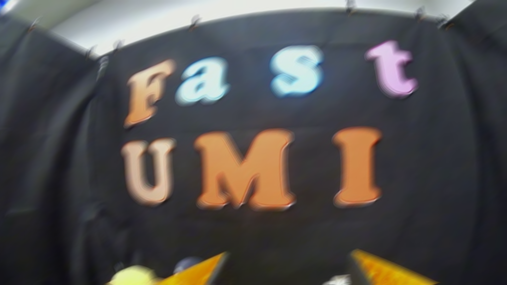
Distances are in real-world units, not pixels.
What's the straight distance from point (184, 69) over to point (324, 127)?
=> approximately 25.2 inches
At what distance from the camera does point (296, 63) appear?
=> approximately 31.3 inches
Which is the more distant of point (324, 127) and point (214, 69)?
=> point (214, 69)
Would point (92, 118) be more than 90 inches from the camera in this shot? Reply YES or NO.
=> NO
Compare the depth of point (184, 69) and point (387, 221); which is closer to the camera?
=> point (387, 221)
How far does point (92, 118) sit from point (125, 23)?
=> approximately 35.5 inches
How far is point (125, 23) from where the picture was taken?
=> approximately 52.4 inches
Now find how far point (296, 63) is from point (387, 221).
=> approximately 28.3 inches
